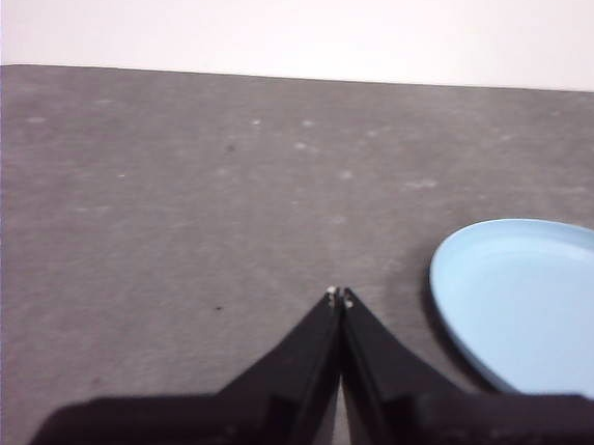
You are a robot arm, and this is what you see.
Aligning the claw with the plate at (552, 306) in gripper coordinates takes 14.8 centimetres right and 10.7 centimetres down.
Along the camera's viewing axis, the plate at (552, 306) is 32.9 centimetres out.
